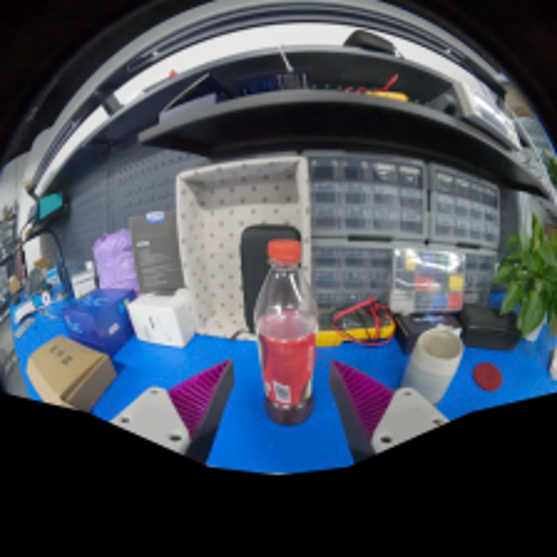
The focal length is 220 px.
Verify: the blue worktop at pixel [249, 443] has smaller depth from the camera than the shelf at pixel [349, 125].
yes
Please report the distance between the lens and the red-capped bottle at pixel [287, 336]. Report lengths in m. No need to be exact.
0.20 metres
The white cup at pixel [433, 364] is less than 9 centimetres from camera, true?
no
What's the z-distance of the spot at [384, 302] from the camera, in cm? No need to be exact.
48 centimetres
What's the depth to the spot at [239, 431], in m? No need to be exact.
0.25 metres
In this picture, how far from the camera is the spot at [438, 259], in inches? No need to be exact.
15 inches
